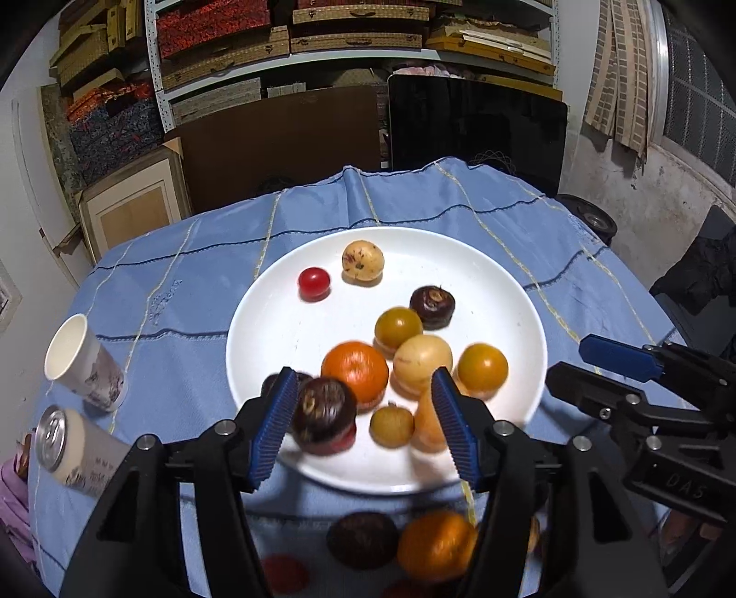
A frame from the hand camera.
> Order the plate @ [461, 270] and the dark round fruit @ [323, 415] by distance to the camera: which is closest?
the dark round fruit
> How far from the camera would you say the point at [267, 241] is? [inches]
14.2 inches
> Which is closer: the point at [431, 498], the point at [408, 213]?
the point at [431, 498]
